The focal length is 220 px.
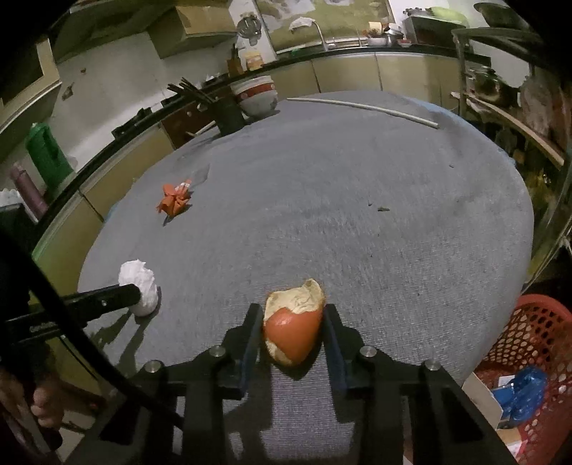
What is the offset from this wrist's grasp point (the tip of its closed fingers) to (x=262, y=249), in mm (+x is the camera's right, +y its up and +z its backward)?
(-24, 38, -58)

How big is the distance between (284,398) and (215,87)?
4.318ft

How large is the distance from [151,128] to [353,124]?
0.76 meters

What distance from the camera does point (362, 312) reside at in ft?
0.42

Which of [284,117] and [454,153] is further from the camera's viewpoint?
[284,117]

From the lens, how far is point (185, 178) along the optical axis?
380mm

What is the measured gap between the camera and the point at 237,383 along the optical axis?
2.55 inches

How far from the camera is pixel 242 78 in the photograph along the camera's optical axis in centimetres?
109.8

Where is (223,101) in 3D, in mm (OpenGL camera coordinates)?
(-167, 381, -445)

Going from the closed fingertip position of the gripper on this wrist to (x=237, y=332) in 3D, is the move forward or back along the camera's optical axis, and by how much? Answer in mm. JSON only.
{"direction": "back", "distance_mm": 35}

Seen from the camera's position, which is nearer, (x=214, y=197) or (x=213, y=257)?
(x=213, y=257)

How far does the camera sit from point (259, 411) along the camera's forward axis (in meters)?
0.10

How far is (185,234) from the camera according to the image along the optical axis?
0.24m

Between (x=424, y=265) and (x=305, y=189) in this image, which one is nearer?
(x=424, y=265)

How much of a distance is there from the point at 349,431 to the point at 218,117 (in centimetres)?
63.2

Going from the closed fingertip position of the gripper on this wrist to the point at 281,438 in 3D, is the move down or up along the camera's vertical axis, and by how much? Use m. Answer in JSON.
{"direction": "down", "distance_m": 0.068}

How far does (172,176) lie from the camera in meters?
0.42

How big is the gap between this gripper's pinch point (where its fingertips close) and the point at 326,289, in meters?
0.03

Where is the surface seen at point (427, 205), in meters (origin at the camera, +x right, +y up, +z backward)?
(0.122, 0.041, -0.165)

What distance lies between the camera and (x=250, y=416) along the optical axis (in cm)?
10.2

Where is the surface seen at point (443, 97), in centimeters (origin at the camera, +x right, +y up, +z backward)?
(102.2, 102.6, -90.9)

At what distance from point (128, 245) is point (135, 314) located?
0.18 meters

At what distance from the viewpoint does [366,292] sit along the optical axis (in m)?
0.14

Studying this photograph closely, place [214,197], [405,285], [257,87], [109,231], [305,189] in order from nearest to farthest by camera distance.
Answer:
[405,285], [305,189], [214,197], [109,231], [257,87]

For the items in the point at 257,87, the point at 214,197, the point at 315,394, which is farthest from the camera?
the point at 257,87

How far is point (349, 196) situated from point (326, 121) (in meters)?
0.26

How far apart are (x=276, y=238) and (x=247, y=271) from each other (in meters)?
0.04
